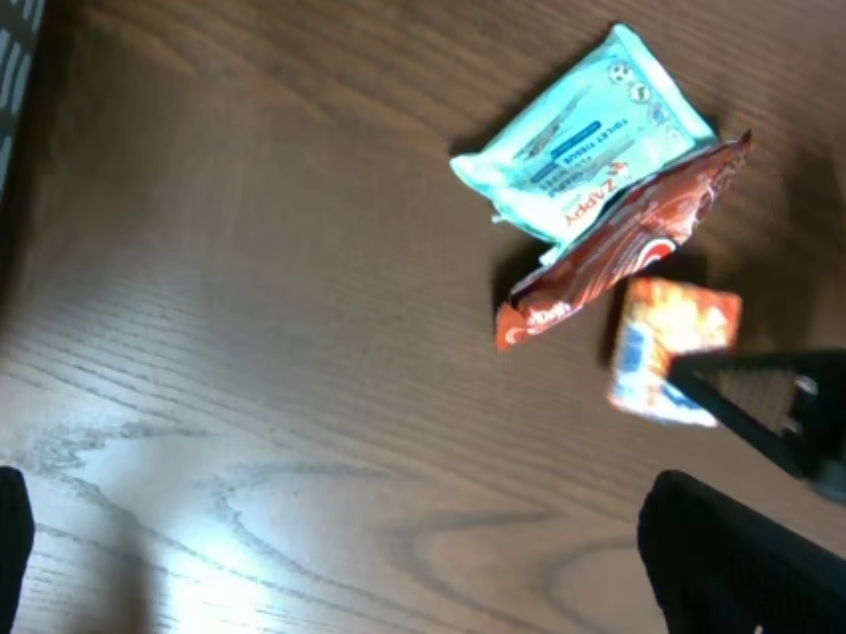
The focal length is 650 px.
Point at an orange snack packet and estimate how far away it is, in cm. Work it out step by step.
Position in the image: (680, 317)
Edge pixels: (658, 420), (687, 285)
Apparent span = √((687 − 658)² + (420 − 285)²) = 138 px
True span ≈ 7.8 cm
Depth = focal length × true span ÷ apparent span = 650 × 7.8 ÷ 138 = 36.7 cm
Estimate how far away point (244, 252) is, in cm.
34.6
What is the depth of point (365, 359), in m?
0.36
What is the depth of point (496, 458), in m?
0.38
